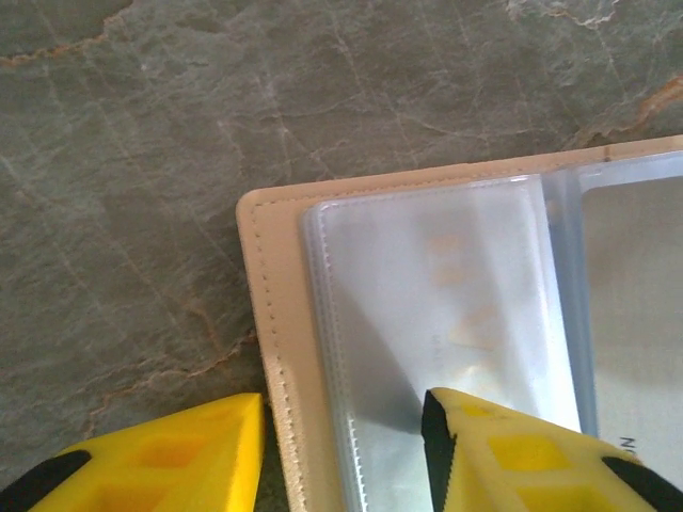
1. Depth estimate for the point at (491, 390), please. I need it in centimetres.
9.6
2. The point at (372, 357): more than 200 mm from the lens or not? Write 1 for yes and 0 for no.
0
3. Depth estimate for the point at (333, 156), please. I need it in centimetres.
10.3
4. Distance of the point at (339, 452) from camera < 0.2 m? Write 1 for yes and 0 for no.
1
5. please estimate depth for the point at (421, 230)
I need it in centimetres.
9.2
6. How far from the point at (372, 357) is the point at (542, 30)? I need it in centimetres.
10.2
